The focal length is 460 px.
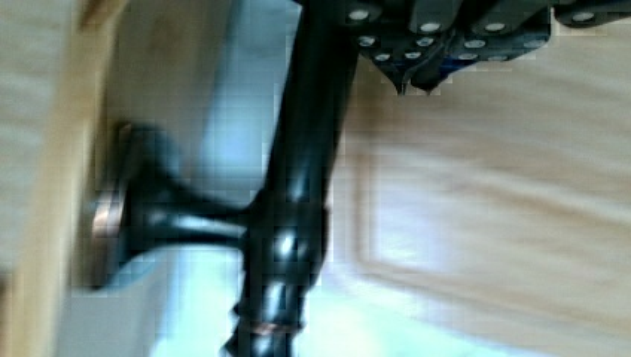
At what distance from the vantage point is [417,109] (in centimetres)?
22.1

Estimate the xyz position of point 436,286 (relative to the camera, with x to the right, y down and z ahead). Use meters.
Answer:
(0.055, 0.054, 0.220)

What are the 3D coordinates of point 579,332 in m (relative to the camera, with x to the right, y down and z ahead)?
(0.122, 0.075, 0.218)

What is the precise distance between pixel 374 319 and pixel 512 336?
6.6cm

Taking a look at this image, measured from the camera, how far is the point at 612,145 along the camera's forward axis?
220mm

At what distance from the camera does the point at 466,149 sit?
22.1cm

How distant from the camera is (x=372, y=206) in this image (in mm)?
221

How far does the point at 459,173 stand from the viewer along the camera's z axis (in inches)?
8.70

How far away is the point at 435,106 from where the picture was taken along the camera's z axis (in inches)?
8.72

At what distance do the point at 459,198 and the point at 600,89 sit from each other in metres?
0.085

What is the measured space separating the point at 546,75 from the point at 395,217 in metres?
0.100

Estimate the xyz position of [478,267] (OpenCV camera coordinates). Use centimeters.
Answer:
(7.4, 4.5, 22.0)

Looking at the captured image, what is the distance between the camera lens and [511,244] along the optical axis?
0.220m

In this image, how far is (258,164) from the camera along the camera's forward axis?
8.64 inches

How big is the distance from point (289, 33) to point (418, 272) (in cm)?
13.1

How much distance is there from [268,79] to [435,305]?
13.5 centimetres

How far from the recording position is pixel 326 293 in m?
0.220

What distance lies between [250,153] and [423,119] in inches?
3.33
